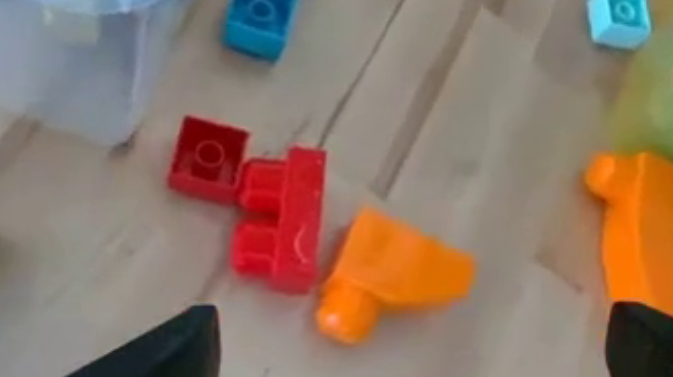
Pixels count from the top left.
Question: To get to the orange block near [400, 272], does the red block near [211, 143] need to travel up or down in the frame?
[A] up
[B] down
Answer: B

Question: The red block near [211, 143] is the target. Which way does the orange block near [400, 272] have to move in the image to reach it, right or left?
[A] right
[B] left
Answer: B

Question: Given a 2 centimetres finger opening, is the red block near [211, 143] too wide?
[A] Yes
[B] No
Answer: A

